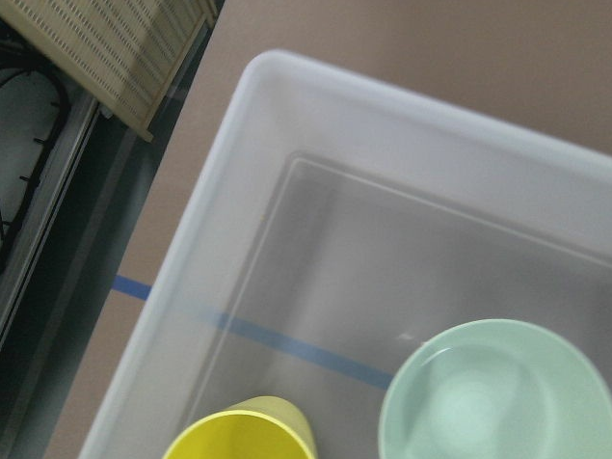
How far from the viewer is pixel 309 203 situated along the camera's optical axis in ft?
0.979

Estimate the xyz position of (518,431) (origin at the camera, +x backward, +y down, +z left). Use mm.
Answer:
(-264, 120, -126)

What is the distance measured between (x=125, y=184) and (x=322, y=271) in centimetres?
107.3

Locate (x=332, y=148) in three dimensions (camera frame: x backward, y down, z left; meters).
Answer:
(-0.287, -0.051, -0.017)

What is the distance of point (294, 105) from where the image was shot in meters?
0.242

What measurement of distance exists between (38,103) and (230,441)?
1.150 metres

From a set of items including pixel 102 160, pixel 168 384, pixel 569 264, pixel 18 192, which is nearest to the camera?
pixel 168 384

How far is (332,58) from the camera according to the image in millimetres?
313

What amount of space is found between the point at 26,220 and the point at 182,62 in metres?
0.568

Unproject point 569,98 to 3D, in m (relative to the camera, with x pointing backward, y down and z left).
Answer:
(-0.293, -0.086, -0.173)

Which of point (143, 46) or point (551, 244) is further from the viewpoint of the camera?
point (143, 46)

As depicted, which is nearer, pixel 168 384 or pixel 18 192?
pixel 168 384

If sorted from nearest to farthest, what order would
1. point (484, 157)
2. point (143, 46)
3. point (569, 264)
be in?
1. point (484, 157)
2. point (569, 264)
3. point (143, 46)

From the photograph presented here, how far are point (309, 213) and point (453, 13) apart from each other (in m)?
0.171

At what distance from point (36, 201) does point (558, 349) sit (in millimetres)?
1166

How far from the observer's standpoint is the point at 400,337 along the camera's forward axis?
281 millimetres

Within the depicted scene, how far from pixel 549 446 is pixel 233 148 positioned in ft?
0.810

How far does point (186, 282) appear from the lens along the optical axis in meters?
0.221

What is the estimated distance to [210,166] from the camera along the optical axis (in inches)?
8.04

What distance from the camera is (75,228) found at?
122.0cm

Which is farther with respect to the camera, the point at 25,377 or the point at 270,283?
the point at 25,377

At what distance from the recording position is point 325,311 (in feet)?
0.941

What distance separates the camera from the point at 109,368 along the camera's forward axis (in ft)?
0.965
